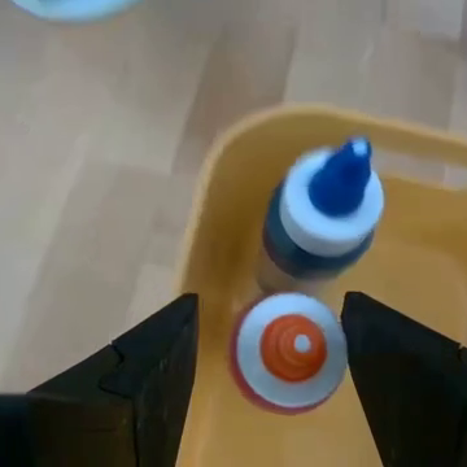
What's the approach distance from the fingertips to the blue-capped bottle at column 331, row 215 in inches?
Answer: 0.4 in
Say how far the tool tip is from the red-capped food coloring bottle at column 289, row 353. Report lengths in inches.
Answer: 0.5 in
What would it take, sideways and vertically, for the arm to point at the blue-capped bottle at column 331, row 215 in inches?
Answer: right by 0.6 in, up by 0.9 in
